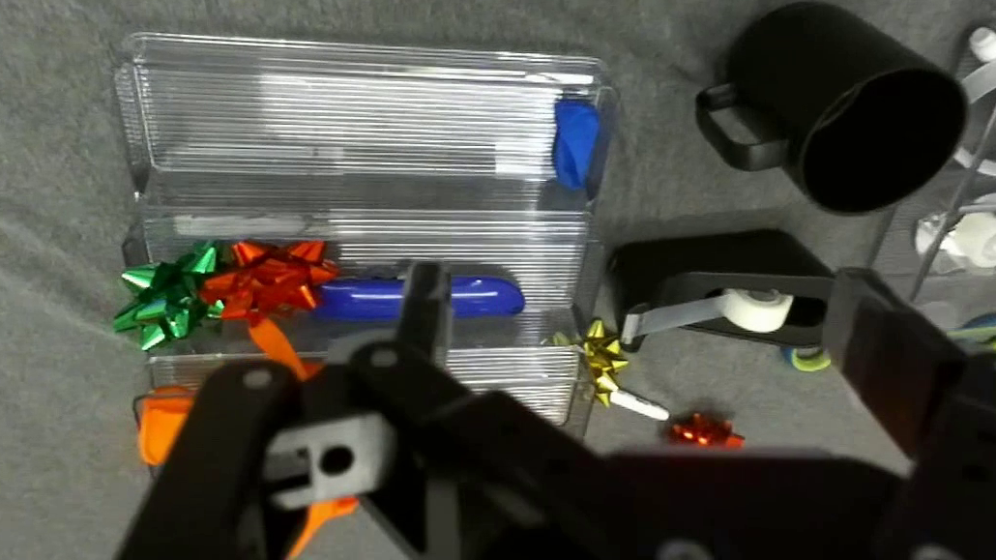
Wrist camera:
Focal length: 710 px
Question: What's the minimum gripper opening that fits around the black mug at (859, 111)? No need to be exact.
Answer: around 82 millimetres

Question: What is the true length of the black mug at (859, 111), not its size in pixels? No need to be exact.
Answer: around 125 millimetres

